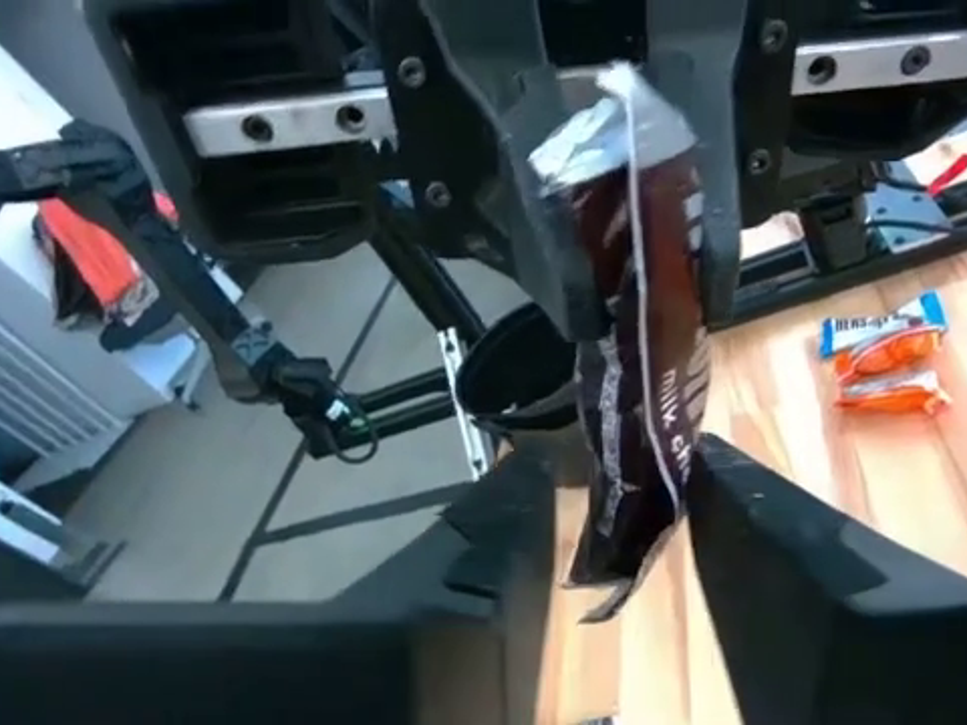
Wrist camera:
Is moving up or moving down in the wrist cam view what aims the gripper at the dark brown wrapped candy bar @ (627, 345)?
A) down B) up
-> B) up
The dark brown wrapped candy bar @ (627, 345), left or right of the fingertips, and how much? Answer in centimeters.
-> 0.4 centimetres left
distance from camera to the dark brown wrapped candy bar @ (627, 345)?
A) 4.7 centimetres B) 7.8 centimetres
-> B) 7.8 centimetres
